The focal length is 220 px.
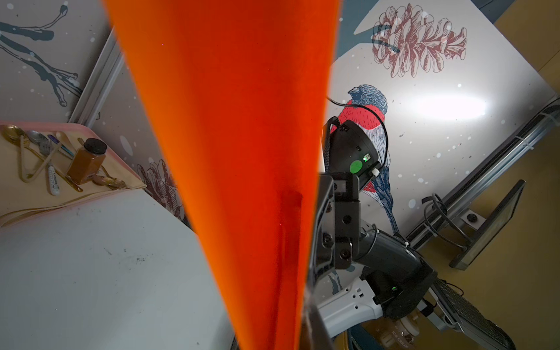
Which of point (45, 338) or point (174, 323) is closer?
point (45, 338)

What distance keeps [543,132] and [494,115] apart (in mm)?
113

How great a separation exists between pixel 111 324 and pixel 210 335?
0.199m

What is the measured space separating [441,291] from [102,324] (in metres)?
0.750

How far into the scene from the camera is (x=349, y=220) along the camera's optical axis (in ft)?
0.583

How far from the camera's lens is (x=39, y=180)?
1.647 ft

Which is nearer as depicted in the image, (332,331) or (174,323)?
(332,331)

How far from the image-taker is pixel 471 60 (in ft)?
1.870

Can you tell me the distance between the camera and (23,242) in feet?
1.342

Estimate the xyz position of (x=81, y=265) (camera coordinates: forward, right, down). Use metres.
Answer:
(0.443, -0.388, 0.166)

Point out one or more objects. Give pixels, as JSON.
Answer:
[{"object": "paper", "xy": [235, 116]}]

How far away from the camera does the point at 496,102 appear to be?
58.6 centimetres

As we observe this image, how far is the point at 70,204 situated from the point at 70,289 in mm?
200

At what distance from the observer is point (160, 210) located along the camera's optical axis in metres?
0.688

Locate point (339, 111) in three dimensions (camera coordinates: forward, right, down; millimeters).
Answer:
(641, 173, -171)

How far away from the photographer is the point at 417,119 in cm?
62.1

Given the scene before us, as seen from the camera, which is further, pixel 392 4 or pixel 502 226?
pixel 502 226

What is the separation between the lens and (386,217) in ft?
2.292
